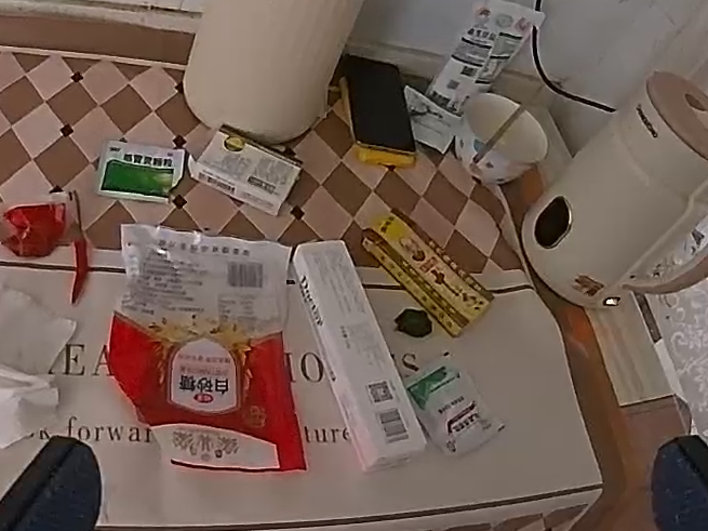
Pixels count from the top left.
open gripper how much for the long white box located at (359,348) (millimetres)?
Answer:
Roughly 58 millimetres
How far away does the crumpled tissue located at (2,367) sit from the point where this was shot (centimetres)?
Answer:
Roughly 45.7 centimetres
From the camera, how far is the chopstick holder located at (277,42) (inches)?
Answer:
Roughly 24.2 inches
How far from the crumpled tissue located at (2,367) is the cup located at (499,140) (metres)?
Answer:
Roughly 0.631 metres
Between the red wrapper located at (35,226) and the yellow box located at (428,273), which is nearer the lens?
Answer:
The red wrapper
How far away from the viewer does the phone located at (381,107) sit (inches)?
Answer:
Roughly 31.3 inches
